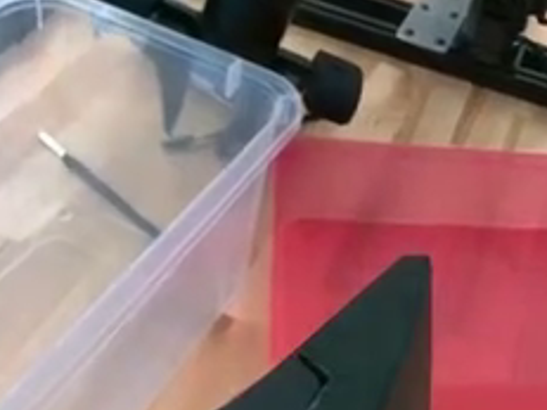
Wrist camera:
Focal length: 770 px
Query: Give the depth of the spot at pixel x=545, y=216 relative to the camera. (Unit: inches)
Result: 21.7 in
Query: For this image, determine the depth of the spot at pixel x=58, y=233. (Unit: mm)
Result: 529 mm
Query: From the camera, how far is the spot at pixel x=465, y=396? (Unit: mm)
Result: 400 mm
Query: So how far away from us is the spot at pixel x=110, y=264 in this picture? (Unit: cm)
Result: 51.4 cm
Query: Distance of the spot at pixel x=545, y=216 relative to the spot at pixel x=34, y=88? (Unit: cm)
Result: 40.0 cm
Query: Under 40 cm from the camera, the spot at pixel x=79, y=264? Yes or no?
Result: no
